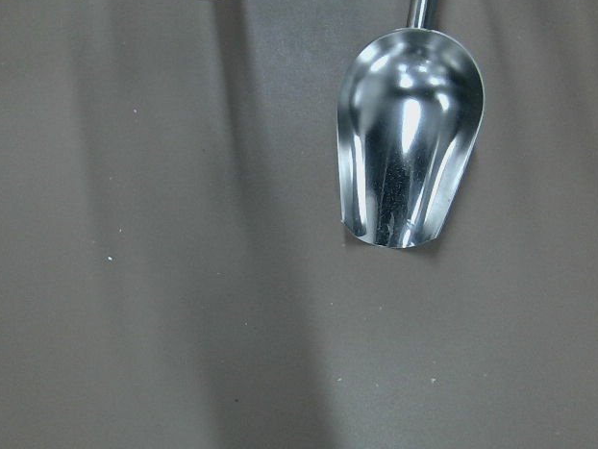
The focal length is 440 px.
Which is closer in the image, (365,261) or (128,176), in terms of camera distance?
(365,261)

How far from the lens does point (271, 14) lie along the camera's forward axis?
1.151ft

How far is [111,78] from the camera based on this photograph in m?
0.36

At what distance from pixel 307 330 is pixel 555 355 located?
17.8 centimetres

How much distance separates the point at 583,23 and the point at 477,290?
0.701ft

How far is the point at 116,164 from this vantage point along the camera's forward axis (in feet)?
1.17

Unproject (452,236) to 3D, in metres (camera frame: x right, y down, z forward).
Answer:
(0.113, 0.009, 0.327)

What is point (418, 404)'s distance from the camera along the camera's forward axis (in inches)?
12.69

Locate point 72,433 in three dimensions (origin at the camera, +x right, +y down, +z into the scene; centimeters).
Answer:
(-17.6, 16.3, 34.7)

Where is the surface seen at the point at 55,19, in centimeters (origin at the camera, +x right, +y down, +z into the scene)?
(-20.2, -17.0, 36.9)

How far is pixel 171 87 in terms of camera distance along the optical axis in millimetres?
356

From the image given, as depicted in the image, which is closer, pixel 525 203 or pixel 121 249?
pixel 525 203

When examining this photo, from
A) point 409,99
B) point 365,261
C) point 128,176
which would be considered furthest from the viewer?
point 128,176

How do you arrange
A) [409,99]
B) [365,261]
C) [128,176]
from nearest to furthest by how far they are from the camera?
[409,99]
[365,261]
[128,176]

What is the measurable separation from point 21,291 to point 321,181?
0.26 metres

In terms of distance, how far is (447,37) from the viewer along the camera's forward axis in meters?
0.29

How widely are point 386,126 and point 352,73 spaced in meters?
0.04

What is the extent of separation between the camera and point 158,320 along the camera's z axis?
34.6 centimetres

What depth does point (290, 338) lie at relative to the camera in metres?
0.34

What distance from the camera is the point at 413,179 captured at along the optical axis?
1.024ft

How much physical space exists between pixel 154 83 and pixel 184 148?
0.06m

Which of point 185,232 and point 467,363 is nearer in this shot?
point 467,363

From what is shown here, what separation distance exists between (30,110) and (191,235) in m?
0.17
